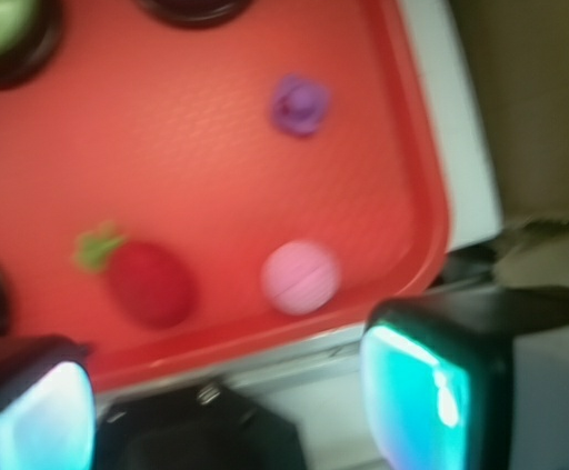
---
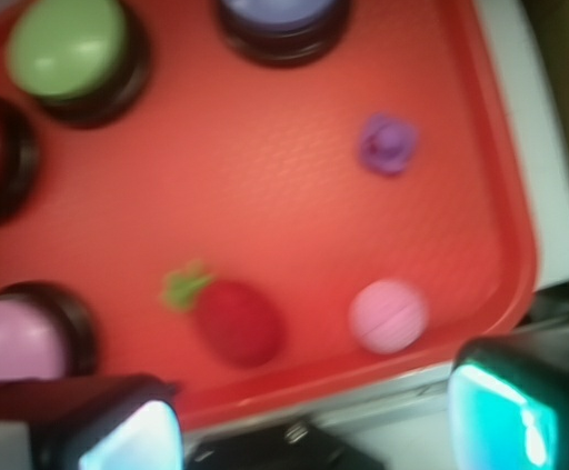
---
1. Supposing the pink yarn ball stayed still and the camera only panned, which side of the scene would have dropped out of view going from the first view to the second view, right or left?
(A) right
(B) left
(A) right
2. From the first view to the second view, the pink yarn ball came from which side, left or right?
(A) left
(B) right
(A) left
